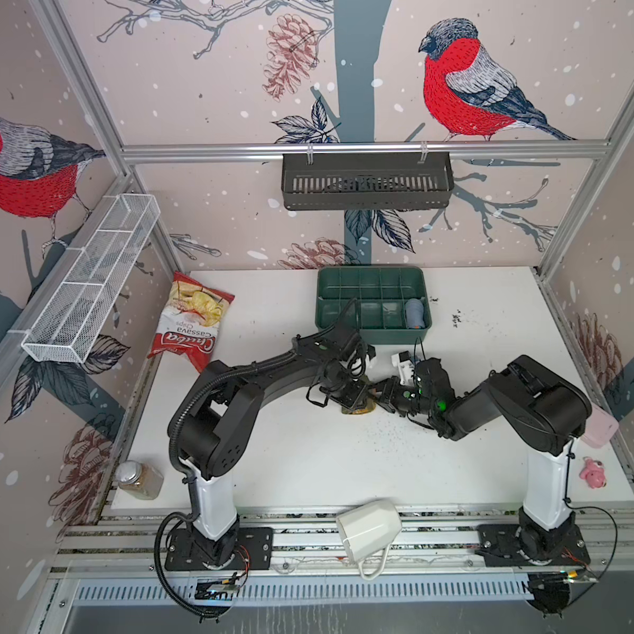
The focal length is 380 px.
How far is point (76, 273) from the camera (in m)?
0.761
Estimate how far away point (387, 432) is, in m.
0.893
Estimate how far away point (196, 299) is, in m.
1.058
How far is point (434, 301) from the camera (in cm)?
115.2
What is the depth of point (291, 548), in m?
0.754
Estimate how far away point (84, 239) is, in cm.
80.1
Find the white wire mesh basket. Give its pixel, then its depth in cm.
(64, 328), 70.6 cm
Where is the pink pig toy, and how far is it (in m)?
(593, 472), 0.819 m
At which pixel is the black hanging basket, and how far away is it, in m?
(309, 184), 0.947 m
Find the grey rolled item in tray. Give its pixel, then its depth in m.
(414, 309), 1.040 m
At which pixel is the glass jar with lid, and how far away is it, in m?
(143, 482), 0.762 m
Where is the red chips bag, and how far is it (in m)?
(194, 310), 1.053 m
